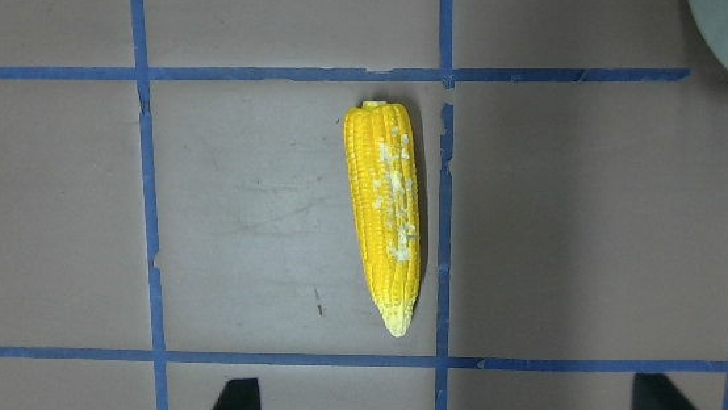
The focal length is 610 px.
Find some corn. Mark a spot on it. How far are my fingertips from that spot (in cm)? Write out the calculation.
Where the fingertips would meet: pixel (440, 389), depth: about 16.0 cm
Corn: pixel (377, 129), depth: about 44.9 cm
Forward = object depth - fingertip depth = 44.9 - 16.0 = 28.9 cm
Right of the fingertips: about -2.5 cm
Down from the fingertips: about -8.7 cm
Total distance = sqrt(forward^2 + right^2 + down^2) = sqrt(28.9^2 + (-2.5)^2 + (-8.7)^2) = 30.3 cm
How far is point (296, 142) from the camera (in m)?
0.486
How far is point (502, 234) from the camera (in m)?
0.492
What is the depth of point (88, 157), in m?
0.493
